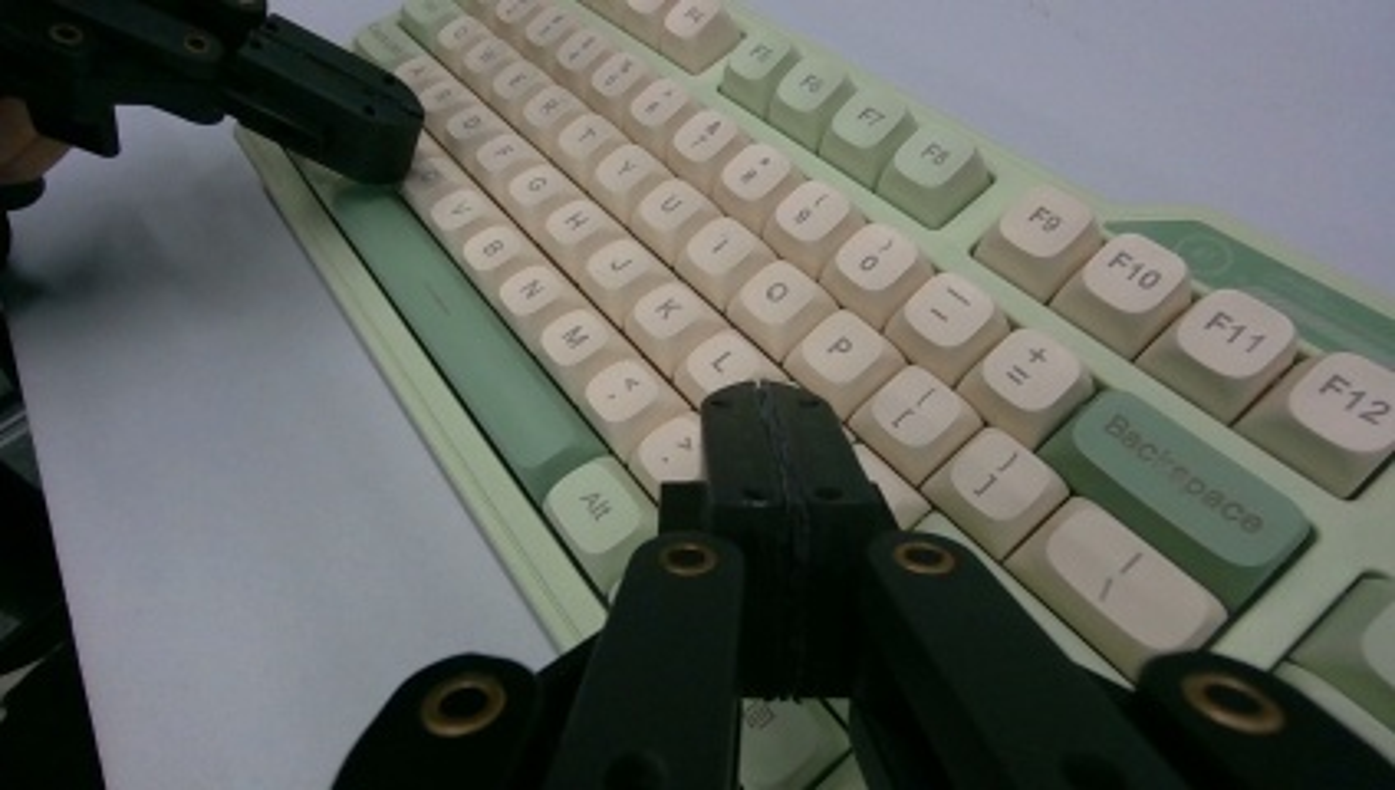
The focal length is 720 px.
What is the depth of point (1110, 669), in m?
0.11
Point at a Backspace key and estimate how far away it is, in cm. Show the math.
Location: (1189, 478)
Edge pixels: (1141, 537), (1210, 449)
Size in pixels = √((1210 − 1141)² + (537 − 449)²) = 112 px
Real size ≈ 1.8 cm
Depth = focal length × real size / size in pixels = 720 × 1.8 / 112 = 11.6 cm
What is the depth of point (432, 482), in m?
0.18
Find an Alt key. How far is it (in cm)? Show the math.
Location: (597, 501)
Edge pixels: (570, 547), (638, 489)
Size in pixels = √((638 − 570)² + (547 − 489)²) = 89 px
Real size ≈ 1.6 cm
Depth = focal length × real size / size in pixels = 720 × 1.6 / 89 = 12.9 cm
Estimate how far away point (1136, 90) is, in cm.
20.4
